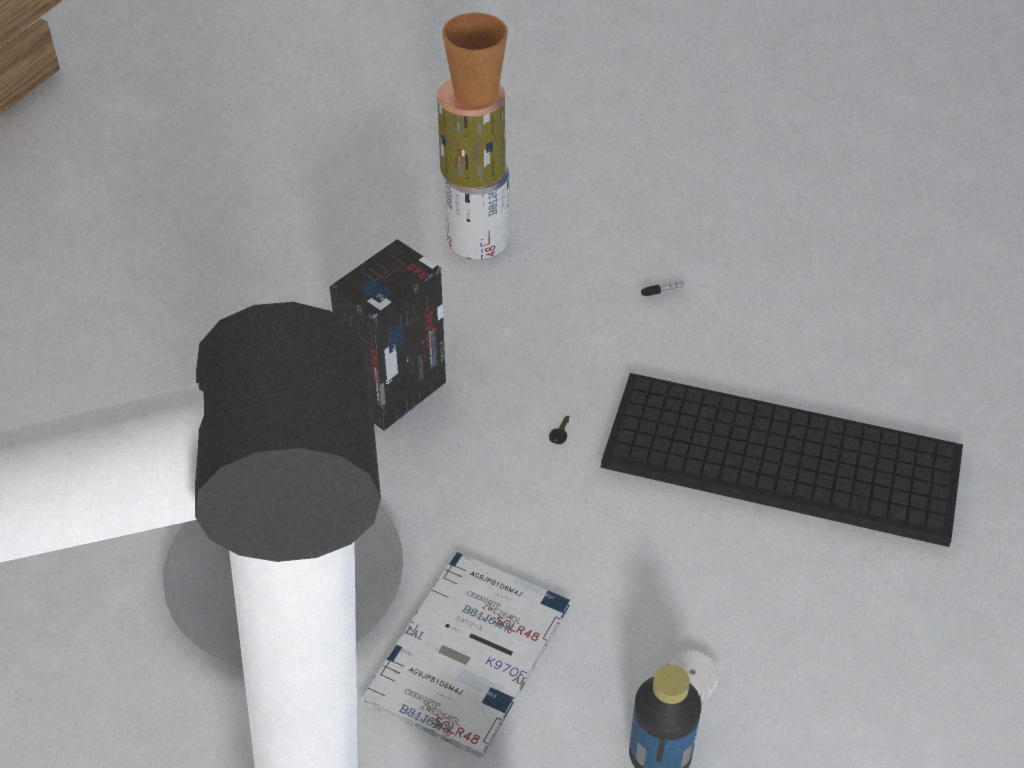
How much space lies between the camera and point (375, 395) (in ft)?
5.174

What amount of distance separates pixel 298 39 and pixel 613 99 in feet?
1.464

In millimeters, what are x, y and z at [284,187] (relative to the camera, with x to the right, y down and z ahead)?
(-281, -243, 1874)

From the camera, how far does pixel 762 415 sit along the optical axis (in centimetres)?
160.5

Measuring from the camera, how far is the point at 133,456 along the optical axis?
30.65 inches

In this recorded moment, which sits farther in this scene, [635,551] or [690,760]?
[635,551]

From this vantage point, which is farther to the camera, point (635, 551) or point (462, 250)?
point (462, 250)

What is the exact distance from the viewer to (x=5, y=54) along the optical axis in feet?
6.305

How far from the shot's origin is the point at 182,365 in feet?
5.494

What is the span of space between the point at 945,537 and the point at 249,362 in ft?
3.079

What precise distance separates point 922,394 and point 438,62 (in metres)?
0.809

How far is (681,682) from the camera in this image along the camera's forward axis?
1268mm

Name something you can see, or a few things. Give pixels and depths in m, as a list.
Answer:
- bottle (665, 720): 1.276 m
- plug (658, 288): 1.743 m

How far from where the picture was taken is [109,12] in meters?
2.122

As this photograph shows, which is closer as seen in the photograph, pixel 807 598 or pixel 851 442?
pixel 807 598

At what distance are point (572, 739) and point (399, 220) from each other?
72.2cm

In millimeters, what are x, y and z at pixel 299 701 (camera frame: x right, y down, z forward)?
(-131, 195, 933)

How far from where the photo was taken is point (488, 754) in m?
1.359
